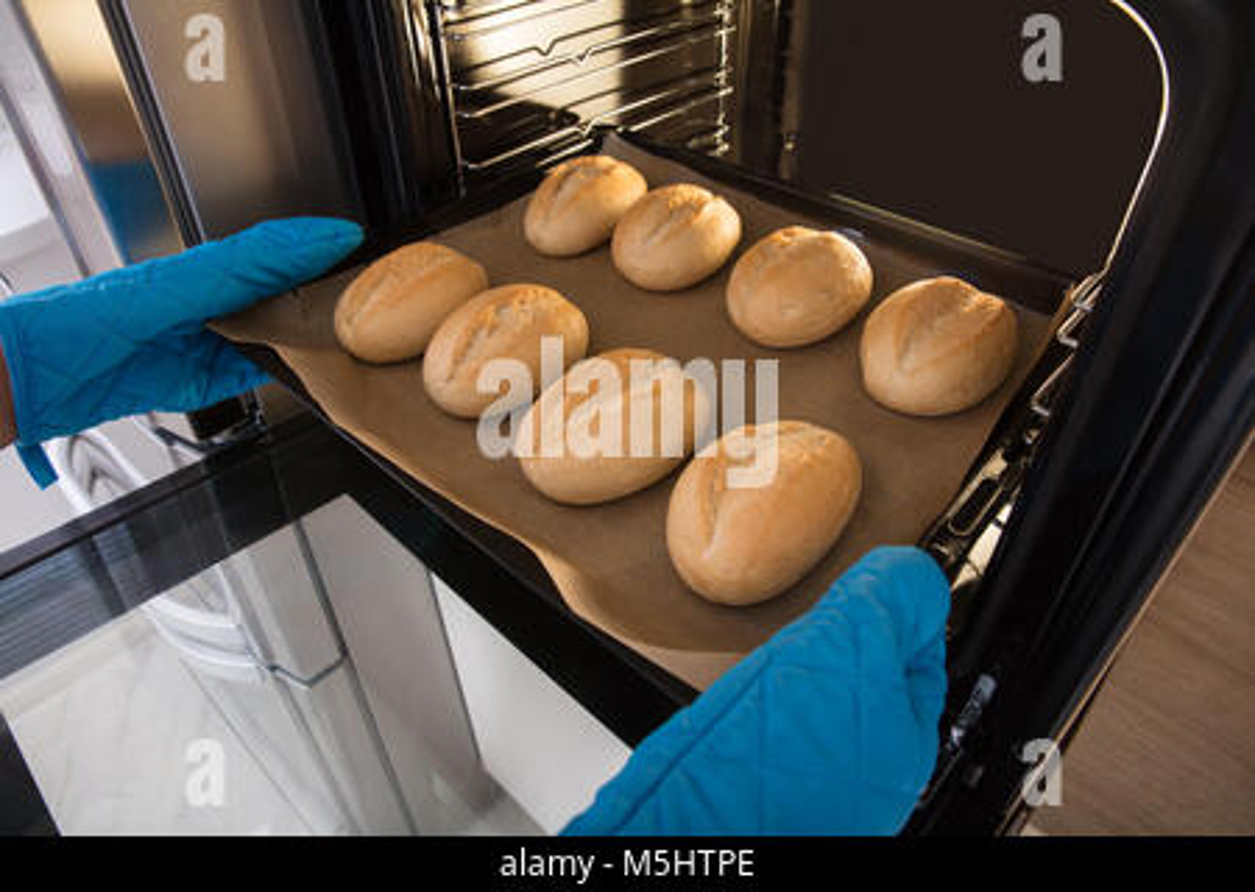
[request] Grasp planning: width of the baked bread roll located at 759,508? Roughly is fine.
[reply] Around 7cm.
[request] distance from camera to the tray of bread rolls located at 667,386? Roughly is fine.
[reply] Around 54cm.
[request] Measure the tray of bread rolls located at 667,386 for me, longest side. Roughly is fine.
[reply] Around 45cm.
[request] What is the depth value of the baked bread roll located at 759,508? Roughly is fine.
[reply] Around 47cm.
